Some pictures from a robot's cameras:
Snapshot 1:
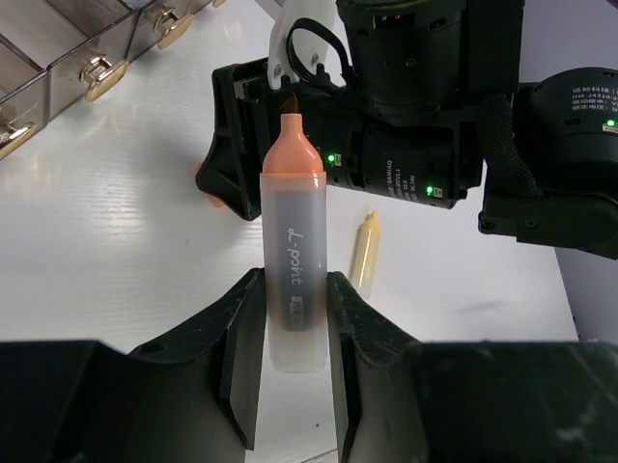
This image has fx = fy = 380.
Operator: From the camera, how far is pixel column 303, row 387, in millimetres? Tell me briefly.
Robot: Roughly 330 millimeters from the viewpoint.
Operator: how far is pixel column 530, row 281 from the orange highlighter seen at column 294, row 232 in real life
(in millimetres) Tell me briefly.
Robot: Just about 600 millimeters.
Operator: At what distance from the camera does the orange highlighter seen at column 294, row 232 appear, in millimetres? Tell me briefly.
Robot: Close to 135 millimeters.
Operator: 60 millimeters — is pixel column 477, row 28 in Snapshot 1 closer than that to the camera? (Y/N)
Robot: N
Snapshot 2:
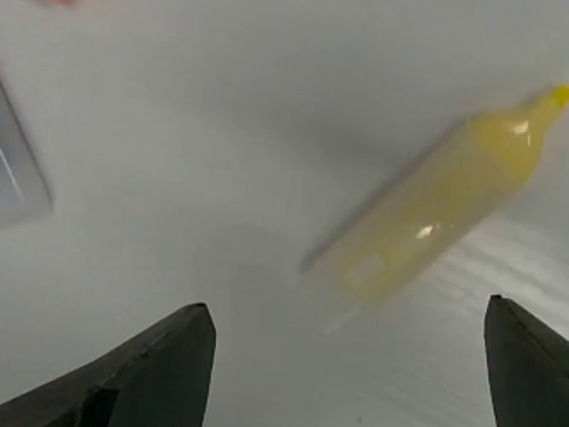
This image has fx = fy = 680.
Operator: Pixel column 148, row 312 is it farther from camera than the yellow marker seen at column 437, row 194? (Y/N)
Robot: Y
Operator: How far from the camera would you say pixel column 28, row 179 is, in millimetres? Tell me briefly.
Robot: Maybe 244 millimeters.
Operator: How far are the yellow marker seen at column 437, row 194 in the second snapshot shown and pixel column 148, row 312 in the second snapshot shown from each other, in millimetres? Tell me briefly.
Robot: Close to 115 millimeters.
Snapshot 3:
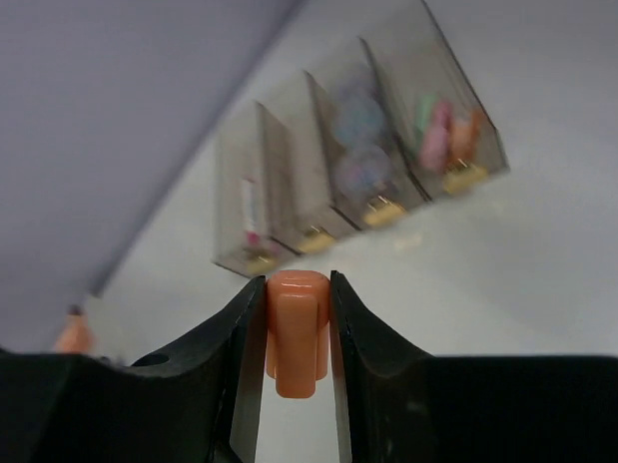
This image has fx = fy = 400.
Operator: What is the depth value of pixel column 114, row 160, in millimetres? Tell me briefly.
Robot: Close to 635 millimeters.
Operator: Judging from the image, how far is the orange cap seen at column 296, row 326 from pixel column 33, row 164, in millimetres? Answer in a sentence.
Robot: The distance is about 600 millimeters.
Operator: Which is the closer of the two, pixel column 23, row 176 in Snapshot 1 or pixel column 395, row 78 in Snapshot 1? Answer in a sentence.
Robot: Pixel column 395, row 78 in Snapshot 1 is closer to the camera.
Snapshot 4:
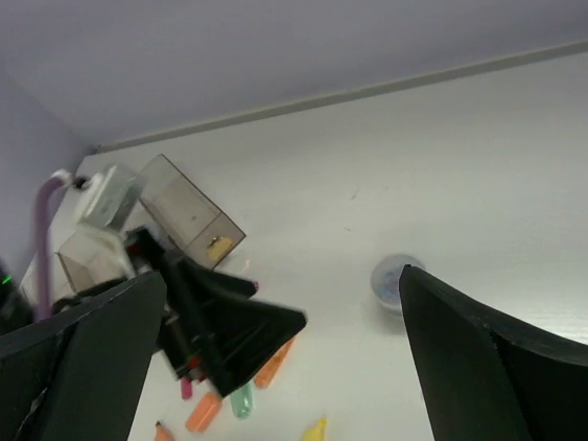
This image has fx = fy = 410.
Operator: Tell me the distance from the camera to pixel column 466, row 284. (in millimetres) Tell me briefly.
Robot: Roughly 439 millimeters.
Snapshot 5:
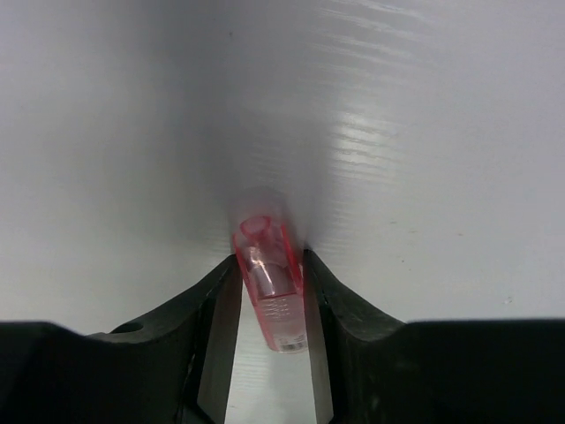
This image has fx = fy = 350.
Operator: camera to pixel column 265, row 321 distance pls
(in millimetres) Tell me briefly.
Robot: Somewhere near 150 millimeters.
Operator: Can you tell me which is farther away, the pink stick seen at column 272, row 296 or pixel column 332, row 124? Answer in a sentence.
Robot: The farther one is the pink stick seen at column 272, row 296.
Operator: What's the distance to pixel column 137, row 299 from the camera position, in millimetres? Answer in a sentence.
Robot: I'd say 169 millimeters.
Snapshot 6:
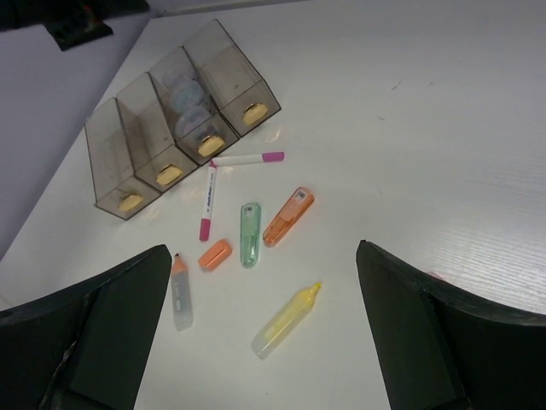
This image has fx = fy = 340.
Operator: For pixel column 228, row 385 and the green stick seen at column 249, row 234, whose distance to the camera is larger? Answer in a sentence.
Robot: The farther one is the green stick seen at column 249, row 234.
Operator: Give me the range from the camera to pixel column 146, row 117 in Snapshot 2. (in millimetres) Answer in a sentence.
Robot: It's about 223 millimeters away.
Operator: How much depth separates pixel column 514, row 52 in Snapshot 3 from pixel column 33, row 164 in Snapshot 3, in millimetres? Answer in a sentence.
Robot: The gap is 155 millimeters.
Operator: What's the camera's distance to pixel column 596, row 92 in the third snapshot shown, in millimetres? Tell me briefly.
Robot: Roughly 349 millimeters.
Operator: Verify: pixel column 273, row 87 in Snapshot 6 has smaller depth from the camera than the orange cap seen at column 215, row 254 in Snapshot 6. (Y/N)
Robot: N
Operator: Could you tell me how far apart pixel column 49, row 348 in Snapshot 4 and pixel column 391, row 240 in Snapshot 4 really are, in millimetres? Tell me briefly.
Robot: About 454 millimeters apart.
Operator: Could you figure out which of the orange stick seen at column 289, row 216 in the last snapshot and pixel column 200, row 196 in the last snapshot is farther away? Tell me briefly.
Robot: Pixel column 200, row 196 in the last snapshot, by depth.
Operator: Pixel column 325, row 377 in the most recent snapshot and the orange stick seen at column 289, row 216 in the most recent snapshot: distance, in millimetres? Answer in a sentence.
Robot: The distance is about 182 millimeters.
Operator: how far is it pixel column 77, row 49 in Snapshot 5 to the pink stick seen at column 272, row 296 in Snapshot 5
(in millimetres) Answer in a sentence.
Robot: I'd say 104 millimeters.
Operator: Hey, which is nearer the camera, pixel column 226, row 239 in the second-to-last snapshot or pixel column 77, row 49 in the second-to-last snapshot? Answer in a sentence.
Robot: I'd say pixel column 77, row 49 in the second-to-last snapshot.
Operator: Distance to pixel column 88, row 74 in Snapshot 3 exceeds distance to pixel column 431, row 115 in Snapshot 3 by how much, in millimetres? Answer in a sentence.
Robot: Pixel column 88, row 74 in Snapshot 3 sits 141 millimeters further back.
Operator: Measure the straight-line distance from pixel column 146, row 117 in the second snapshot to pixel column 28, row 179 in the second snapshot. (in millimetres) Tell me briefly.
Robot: roughly 51 millimeters
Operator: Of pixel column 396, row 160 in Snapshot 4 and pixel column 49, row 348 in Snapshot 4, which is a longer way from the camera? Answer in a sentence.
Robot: I'd go with pixel column 396, row 160 in Snapshot 4.
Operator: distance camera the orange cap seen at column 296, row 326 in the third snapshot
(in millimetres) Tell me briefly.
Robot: Approximately 133 millimeters.
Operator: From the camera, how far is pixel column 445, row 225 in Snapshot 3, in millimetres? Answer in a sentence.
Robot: The depth is 377 millimeters.
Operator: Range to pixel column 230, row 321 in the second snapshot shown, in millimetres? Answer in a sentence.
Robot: It's about 236 millimeters away.
